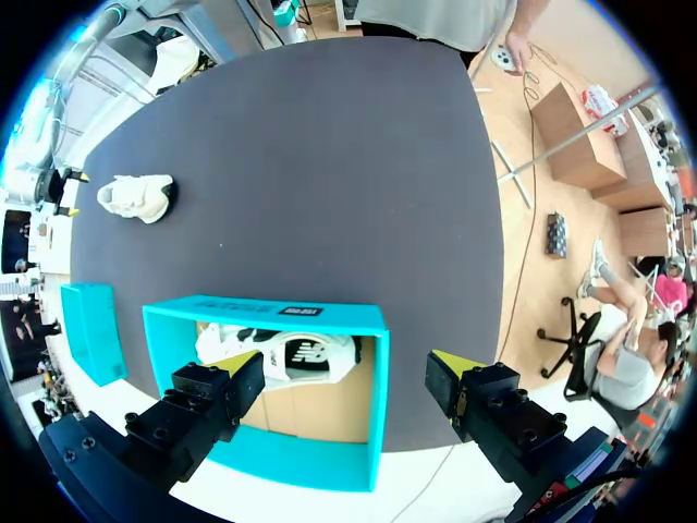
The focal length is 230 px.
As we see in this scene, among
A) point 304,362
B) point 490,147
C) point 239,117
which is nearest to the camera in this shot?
point 304,362

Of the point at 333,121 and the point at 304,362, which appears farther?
the point at 333,121

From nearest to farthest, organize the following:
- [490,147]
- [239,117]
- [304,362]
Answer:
1. [304,362]
2. [490,147]
3. [239,117]

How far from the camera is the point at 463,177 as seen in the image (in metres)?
0.35

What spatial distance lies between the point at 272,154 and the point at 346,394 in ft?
1.51

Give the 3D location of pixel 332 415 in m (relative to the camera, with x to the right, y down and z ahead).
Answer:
(-0.027, 0.282, 0.371)

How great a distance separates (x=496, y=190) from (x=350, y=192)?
0.28 metres

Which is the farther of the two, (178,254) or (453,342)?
(178,254)

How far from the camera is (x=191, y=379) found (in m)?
0.06

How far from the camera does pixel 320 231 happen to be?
374 mm

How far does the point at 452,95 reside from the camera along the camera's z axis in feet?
1.15

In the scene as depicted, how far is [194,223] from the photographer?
1.291 ft

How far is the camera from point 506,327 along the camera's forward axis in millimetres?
1057

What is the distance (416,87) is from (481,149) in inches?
7.33

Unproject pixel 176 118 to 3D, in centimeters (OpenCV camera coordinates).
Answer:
(-46.5, -40.7, 40.1)

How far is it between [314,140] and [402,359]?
0.42 meters

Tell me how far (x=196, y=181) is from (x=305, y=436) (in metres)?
0.58

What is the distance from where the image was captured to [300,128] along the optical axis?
0.37 meters

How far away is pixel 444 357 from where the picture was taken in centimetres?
9.3

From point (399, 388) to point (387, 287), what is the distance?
189 mm

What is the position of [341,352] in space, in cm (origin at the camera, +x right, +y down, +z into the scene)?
(-0.7, 10.8, 27.7)

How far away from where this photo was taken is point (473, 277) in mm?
356

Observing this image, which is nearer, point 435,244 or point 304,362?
point 304,362
